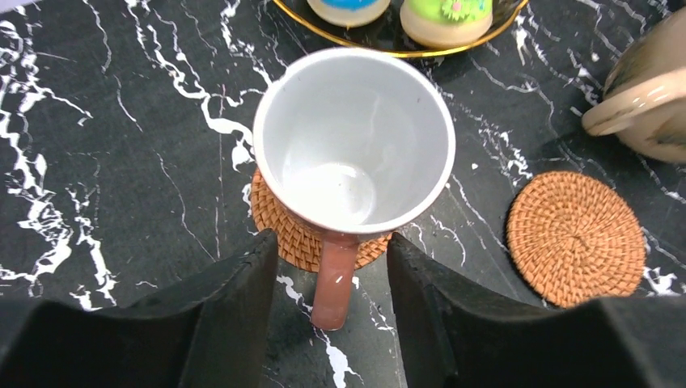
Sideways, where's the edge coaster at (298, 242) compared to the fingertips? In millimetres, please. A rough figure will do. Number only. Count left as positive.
23
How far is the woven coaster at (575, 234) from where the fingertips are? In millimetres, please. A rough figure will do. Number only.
194
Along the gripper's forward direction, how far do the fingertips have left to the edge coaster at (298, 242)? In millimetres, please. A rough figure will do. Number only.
44
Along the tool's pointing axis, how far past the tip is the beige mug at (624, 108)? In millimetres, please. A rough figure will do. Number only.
88
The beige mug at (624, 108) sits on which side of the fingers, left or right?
right
